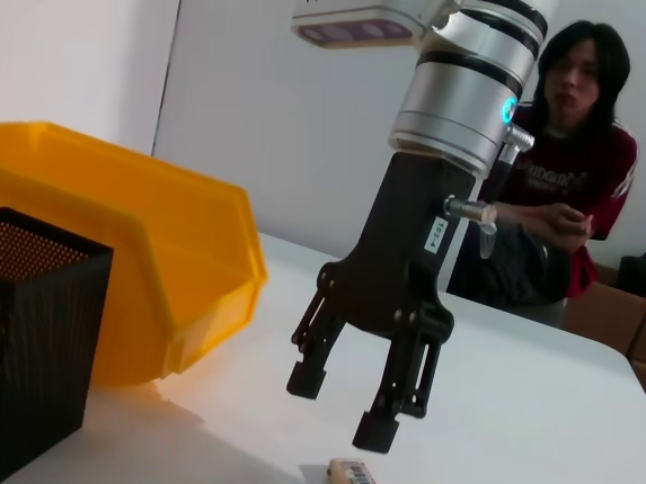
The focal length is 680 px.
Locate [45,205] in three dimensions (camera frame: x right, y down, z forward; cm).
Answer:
(-16.0, -2.1, 39.5)

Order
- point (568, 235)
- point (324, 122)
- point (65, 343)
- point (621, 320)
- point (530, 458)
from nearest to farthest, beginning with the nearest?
point (65, 343), point (530, 458), point (324, 122), point (568, 235), point (621, 320)

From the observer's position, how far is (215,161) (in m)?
0.851

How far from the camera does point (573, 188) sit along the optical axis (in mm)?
1878

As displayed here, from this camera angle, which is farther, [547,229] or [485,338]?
[547,229]

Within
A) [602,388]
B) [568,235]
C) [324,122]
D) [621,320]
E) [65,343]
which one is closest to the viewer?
[65,343]

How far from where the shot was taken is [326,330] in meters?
0.387

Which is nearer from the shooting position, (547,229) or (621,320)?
(547,229)

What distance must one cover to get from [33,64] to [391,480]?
0.463 meters

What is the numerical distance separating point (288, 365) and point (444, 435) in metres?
0.125

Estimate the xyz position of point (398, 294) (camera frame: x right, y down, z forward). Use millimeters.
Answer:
(39, 27, 353)

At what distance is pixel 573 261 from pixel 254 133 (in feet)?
4.713

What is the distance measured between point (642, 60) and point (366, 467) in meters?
2.594

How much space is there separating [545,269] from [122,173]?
157.6 centimetres

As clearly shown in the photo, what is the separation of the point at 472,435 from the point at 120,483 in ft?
0.846

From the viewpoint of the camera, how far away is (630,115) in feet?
8.670

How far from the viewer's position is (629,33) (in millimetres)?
2567

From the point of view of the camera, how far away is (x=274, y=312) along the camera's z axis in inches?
24.13

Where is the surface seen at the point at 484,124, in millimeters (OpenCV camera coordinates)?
(82, -60, 354)

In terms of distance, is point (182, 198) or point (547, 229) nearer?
point (182, 198)

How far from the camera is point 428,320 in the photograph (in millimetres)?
347

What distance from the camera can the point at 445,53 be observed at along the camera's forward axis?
354 millimetres

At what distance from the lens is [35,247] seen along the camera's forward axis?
14.53 inches
